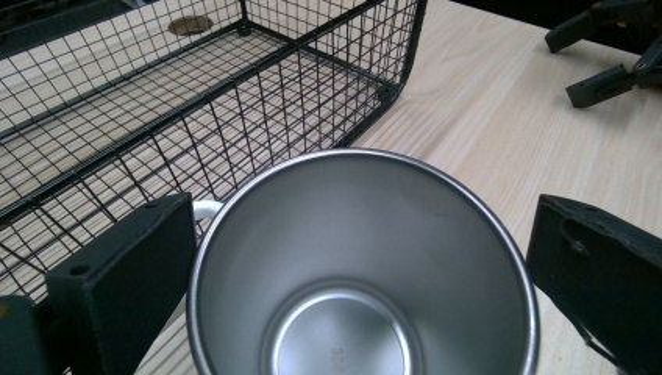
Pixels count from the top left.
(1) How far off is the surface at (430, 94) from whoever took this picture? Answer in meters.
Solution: It's roughly 0.305 meters from the lens.
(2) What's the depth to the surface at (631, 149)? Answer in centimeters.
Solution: About 26.6 centimeters.
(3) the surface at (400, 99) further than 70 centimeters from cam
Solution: No
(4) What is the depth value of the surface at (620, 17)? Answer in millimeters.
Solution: Around 309 millimeters.
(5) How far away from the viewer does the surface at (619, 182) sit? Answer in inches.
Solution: I'd estimate 9.6 inches.
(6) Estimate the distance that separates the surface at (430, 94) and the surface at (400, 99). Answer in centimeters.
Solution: Just about 2.9 centimeters.
